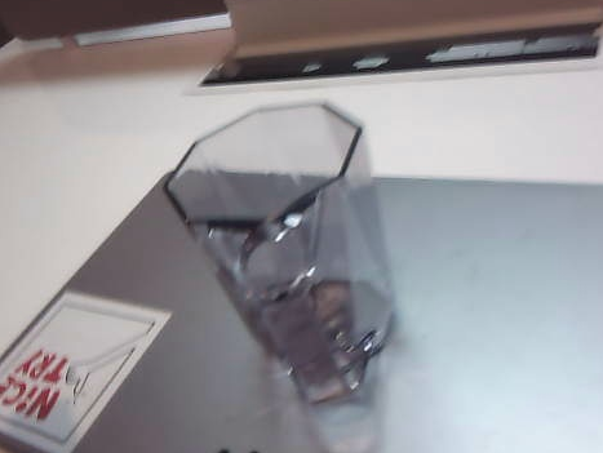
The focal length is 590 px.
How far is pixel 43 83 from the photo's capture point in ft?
2.55

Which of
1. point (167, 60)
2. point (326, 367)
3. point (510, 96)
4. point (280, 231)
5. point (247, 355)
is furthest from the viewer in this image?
point (167, 60)

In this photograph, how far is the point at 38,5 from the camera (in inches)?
31.91

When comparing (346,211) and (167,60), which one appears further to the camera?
(167,60)

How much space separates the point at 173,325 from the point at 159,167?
0.728ft

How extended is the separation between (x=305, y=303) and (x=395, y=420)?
65 mm

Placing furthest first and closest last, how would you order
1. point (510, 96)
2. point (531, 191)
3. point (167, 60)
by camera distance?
point (167, 60) > point (510, 96) > point (531, 191)

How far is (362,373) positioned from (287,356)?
0.125 feet

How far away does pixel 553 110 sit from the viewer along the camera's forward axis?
0.41 m

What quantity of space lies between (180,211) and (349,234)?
2.49 inches

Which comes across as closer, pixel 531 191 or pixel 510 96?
pixel 531 191

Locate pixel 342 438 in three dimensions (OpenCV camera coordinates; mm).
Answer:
(17, 88, 241)

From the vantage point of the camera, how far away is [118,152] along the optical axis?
554mm

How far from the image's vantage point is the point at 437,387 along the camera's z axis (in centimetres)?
24.6

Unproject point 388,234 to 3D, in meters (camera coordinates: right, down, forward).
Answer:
(0.048, 0.004, 0.327)

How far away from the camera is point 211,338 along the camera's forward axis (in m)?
0.31

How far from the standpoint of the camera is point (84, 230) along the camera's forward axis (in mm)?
467

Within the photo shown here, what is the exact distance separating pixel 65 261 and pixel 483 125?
0.32 m

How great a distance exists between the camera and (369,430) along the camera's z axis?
240 mm

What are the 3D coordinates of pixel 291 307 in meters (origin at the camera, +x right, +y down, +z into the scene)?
(-0.004, 0.031, 0.221)

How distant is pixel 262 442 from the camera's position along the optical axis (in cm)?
25.0

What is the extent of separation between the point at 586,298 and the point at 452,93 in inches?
9.57

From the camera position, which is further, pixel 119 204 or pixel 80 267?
pixel 119 204
